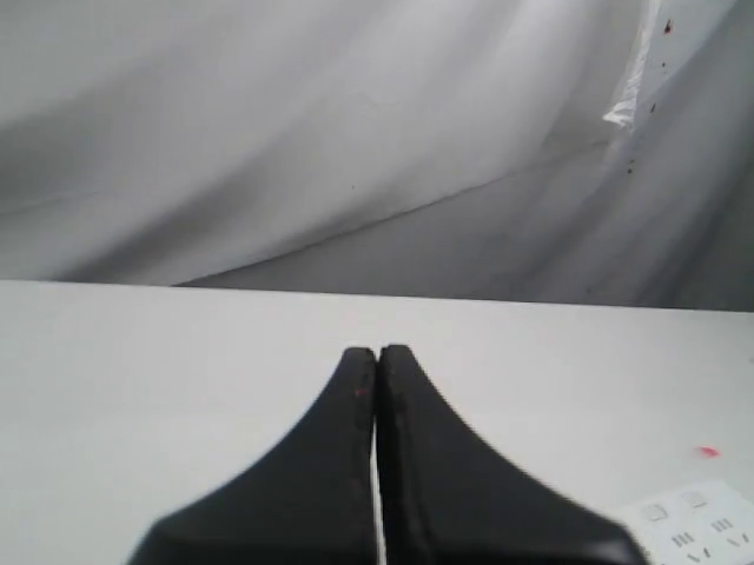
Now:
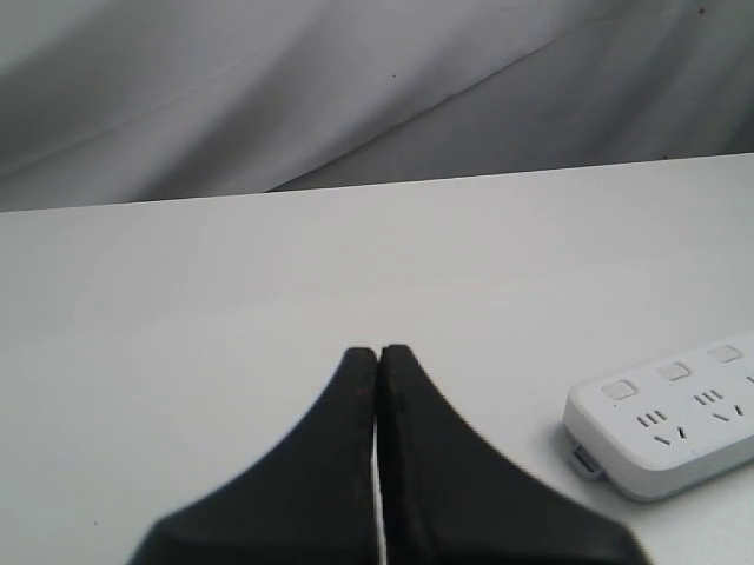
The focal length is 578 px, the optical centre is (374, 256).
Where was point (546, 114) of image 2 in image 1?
[485, 240]
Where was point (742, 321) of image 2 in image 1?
[633, 491]
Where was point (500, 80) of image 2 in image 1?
[447, 205]
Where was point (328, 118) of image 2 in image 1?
[283, 216]
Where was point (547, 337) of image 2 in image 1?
hidden
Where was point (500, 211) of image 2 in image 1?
[432, 341]
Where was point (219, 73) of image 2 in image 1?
[184, 162]
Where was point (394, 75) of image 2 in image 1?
[351, 187]
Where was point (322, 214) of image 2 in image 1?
[264, 321]
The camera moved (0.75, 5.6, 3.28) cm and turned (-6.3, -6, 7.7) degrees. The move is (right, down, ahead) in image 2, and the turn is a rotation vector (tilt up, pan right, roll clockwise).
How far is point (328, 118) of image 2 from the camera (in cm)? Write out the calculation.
Match in image 1: (283, 216)
Lens distortion: small
With the camera's turn undone = (283, 216) rotated by (6.3, 6, -7.7) degrees = (335, 161)
Disparity in y = 161 - 118 = 43 px
Pixels from centre = 161 - 256 = -95 px
Depth = (focal length * move down - pixels from centre * move ahead) / disparity = (578 * 5.6 - (-95) * 3.28) / 43 = (3236.8 - (-311.6)) / 43 = 3548.4 / 43 = 82.5 cm
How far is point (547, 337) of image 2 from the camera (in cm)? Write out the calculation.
Match in image 1: hidden, so can't triangulate
Estimated depth ~ 42.0 cm
